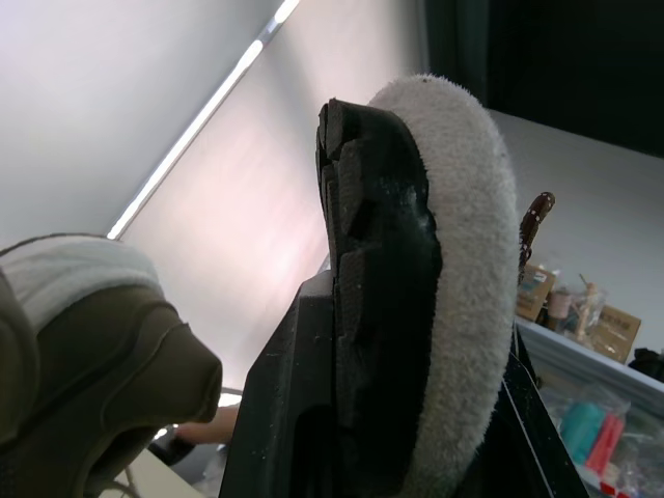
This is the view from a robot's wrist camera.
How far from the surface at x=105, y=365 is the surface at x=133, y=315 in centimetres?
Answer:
2.2
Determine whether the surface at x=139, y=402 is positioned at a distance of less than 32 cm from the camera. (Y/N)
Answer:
Y.
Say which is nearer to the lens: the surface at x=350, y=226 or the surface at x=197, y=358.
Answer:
surface at x=350, y=226
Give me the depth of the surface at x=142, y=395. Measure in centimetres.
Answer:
16.3
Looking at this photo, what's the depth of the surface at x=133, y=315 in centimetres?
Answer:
17.2
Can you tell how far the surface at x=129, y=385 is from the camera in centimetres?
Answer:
16.1
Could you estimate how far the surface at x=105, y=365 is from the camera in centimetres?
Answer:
16.0
